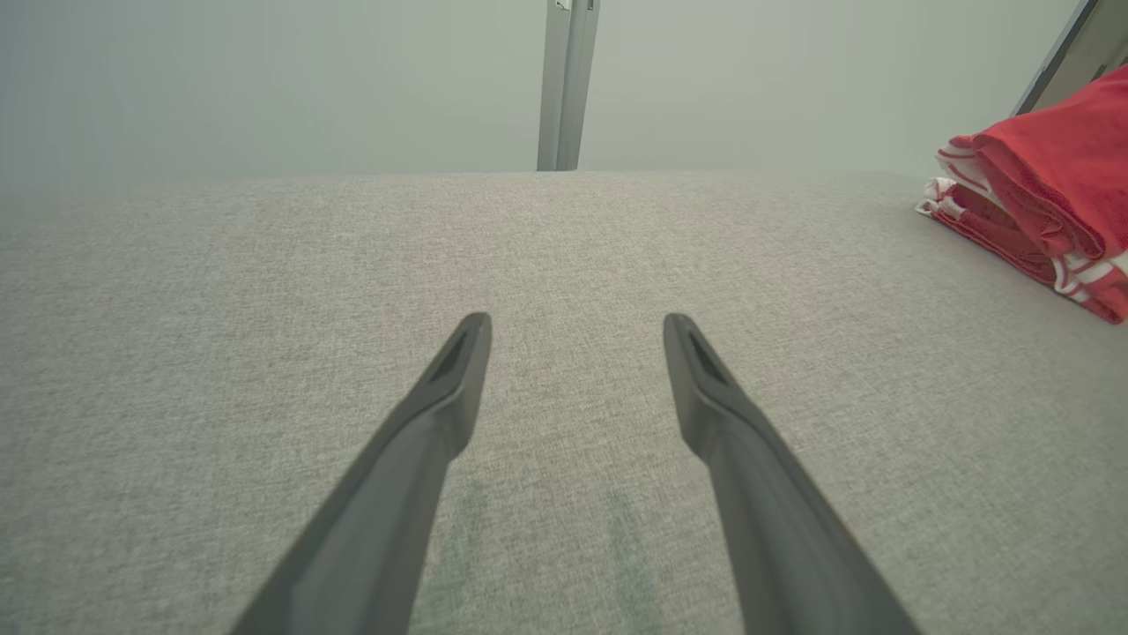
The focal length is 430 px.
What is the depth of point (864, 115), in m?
0.75
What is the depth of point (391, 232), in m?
0.24
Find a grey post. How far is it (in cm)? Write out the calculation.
Position in the image: (565, 87)
Opposite edges: (542, 83), (587, 86)
Size in pixels = sqrt((587 - 542)^2 + (86 - 83)^2) = 45 px
Physical size: about 6.6 cm
Distance from the camera = focal length * physical size / size in pixels = 430 * 6.6 / 45 = 63.1 cm
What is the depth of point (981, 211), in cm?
33.1
